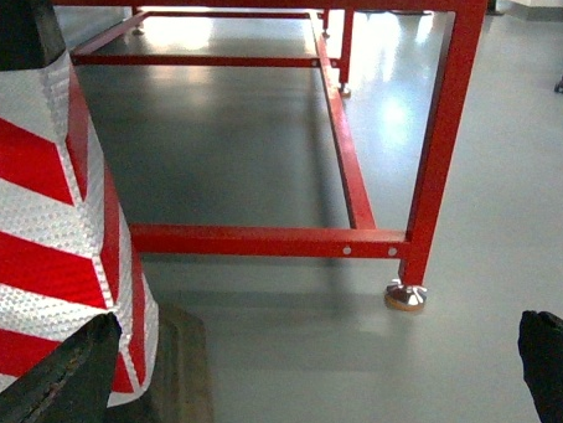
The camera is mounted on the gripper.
1. Depth estimate for the spot at 388,283, please.
99.7 cm
2. What is the direct line distance between the spot at 427,344 and the spot at 422,288?
12.0 cm
3. If you measured straight from the spot at 450,138 to the spot at 409,230 with a ruler, what would you get?
18.6 cm
4. Distance of the spot at 84,369 from the lens?
8.1 cm
5. In this picture, how far from the camera is the spot at 450,138?
76.3 cm
6. What's the distance to the spot at 409,230 from the camera position?
87.5 cm
